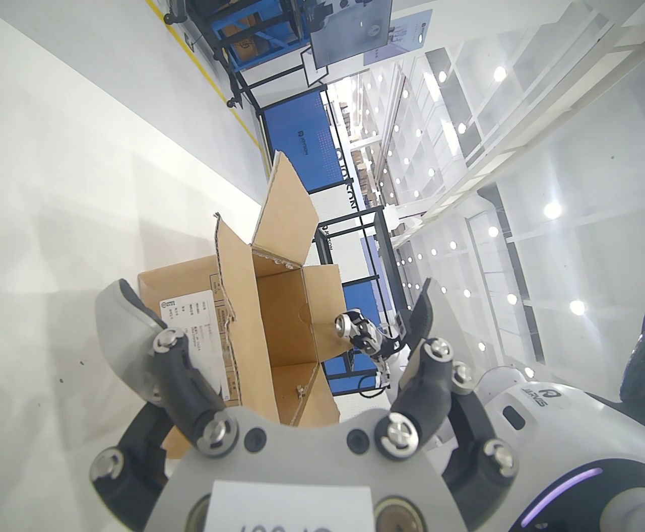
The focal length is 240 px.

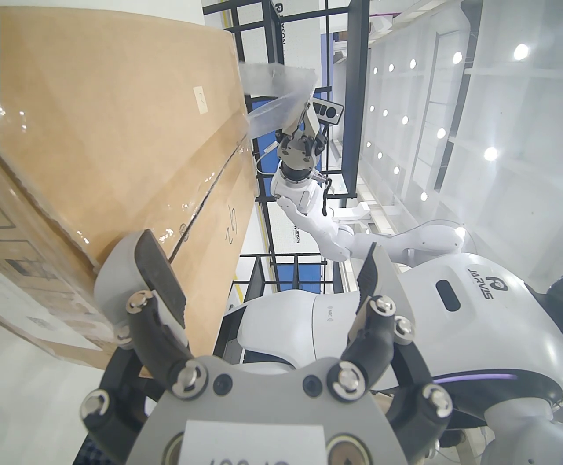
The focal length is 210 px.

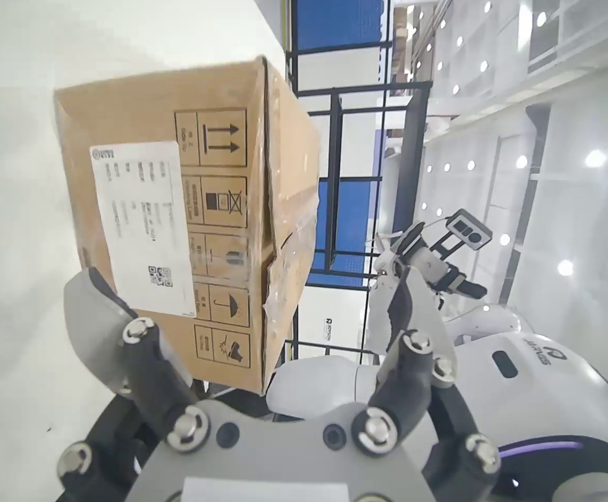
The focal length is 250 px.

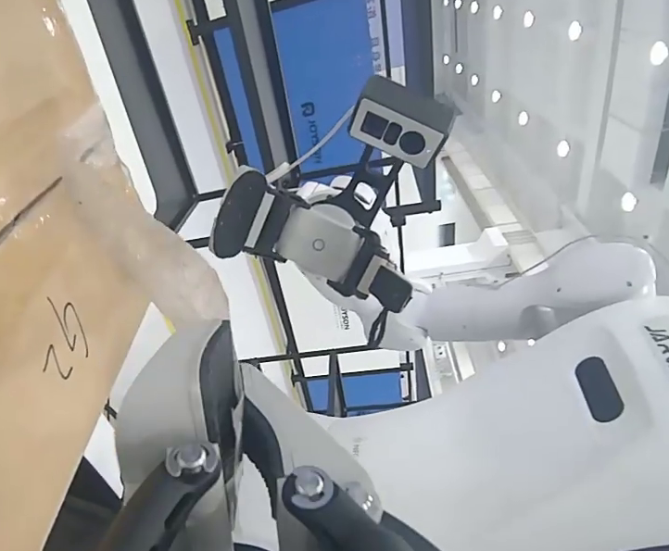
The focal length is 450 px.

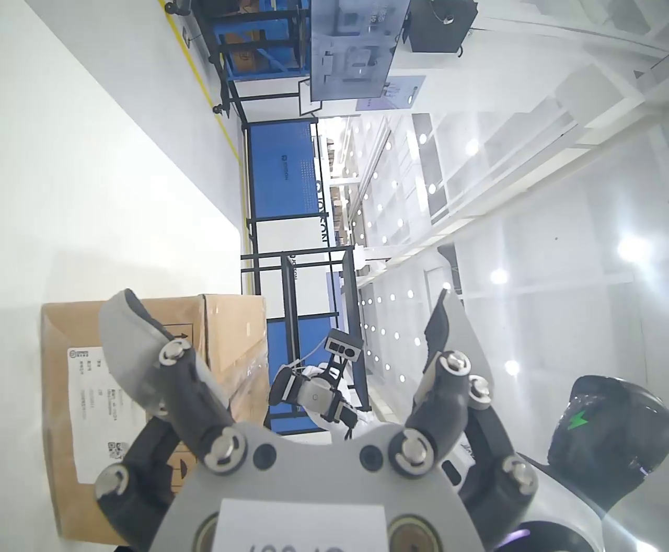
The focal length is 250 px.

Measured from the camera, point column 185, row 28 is 1.86 m away.
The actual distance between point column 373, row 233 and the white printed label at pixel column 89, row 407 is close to 6.24 m.
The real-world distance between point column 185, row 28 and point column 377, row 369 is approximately 6.87 m.
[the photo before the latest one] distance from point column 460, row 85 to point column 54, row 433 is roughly 6.95 m
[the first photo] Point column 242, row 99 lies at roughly 3.06 m from the camera.
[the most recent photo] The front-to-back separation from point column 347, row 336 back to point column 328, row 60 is 1.83 m.
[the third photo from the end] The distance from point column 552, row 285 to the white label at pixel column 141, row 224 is 5.60 m.
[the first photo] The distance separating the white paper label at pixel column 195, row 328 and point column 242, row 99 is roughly 3.69 m.
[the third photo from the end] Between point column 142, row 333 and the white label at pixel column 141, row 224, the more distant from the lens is the white label at pixel column 141, row 224.
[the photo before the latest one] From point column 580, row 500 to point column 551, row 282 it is 0.30 m.
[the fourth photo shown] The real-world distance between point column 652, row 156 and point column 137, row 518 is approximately 5.61 m.
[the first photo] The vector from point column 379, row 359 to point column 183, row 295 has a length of 0.46 m.
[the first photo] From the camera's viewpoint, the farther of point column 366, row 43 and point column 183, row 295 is point column 366, row 43.
